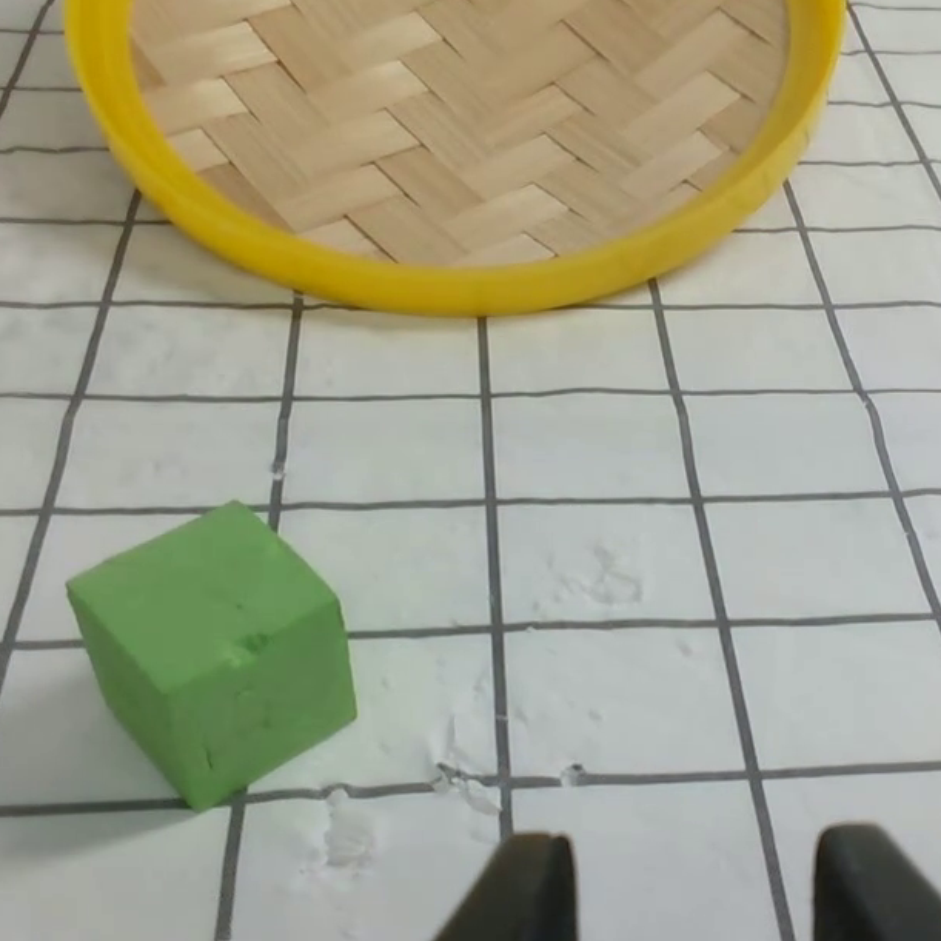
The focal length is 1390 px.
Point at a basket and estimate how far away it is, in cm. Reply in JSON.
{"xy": [439, 151], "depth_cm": 39.4}
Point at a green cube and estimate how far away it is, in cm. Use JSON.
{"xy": [207, 610], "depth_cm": 23.5}
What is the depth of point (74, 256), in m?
0.371
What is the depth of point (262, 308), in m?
0.360
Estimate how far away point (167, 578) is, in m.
0.239
